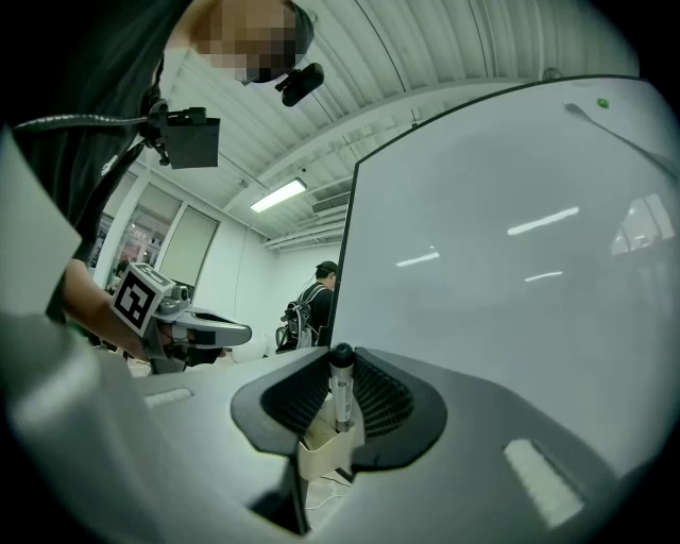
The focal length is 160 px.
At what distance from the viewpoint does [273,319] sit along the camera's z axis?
3.575 metres

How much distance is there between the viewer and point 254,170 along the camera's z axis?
2.011 m

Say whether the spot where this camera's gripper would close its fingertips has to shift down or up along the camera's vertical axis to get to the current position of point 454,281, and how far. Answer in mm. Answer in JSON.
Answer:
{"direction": "up", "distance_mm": 35}

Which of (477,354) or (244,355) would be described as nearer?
(477,354)

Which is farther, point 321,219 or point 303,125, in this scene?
point 321,219

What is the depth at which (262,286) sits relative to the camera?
3.876 meters

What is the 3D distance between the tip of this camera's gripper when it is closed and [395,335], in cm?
19.2

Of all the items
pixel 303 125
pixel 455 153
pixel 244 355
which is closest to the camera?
pixel 455 153

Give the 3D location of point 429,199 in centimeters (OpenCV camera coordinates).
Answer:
(17.7, -14.1, 28.1)

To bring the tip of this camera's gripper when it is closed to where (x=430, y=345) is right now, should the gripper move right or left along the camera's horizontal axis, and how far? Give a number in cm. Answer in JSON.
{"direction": "right", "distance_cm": 14.2}

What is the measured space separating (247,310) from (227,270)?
1058mm

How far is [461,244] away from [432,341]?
15.7cm

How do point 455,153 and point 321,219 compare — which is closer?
point 455,153

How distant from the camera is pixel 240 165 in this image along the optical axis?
1.897 m

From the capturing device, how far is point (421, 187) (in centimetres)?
30.2

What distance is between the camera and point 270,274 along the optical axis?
4.082 m

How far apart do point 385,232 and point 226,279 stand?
3902mm

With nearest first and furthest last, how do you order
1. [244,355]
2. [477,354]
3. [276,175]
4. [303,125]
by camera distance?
[477,354], [303,125], [276,175], [244,355]

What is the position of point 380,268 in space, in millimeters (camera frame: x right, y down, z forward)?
(82, -3, 325)

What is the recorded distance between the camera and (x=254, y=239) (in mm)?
3782

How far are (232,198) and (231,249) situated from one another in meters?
1.220

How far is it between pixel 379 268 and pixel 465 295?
17.0 centimetres

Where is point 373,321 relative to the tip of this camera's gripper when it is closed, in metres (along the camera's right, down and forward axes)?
(0.070, 0.048, 0.193)

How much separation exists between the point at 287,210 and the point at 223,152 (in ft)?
4.906

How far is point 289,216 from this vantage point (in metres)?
3.080

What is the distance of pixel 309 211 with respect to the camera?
2.856 m

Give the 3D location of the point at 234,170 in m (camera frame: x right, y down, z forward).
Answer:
(-1.677, -1.555, 1.998)
